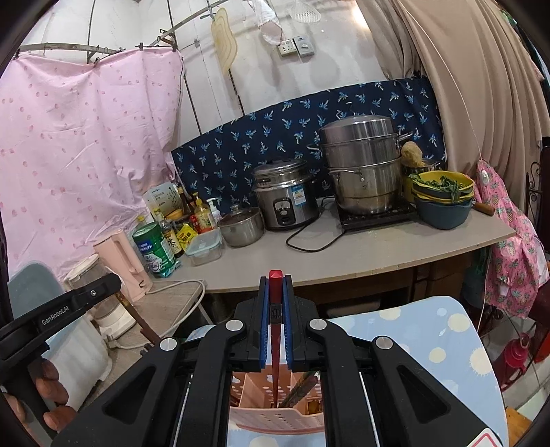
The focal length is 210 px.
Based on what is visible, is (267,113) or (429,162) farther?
(267,113)

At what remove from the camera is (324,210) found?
95.3 centimetres

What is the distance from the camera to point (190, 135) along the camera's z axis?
111.2cm

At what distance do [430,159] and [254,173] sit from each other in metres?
0.791

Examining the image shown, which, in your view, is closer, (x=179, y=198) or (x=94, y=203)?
(x=94, y=203)

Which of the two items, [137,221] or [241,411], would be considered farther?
[137,221]

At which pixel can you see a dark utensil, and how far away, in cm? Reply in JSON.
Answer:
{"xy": [299, 388], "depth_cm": 14.8}

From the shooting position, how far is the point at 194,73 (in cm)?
93.3

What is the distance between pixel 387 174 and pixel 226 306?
0.755 metres

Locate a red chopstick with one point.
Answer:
(275, 330)

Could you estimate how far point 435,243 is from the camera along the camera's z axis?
1.604 ft

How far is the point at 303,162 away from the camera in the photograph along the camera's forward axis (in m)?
0.802

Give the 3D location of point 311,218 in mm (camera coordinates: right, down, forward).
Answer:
(142, -52, 849)

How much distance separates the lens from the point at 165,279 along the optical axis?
0.745 meters

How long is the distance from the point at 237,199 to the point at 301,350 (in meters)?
1.162

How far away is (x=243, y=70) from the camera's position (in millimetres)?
907

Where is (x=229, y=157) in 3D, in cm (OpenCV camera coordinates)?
(-24.6, -37.9, 104.4)

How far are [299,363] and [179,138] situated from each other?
4.461ft

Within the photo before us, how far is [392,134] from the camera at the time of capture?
55.2 cm
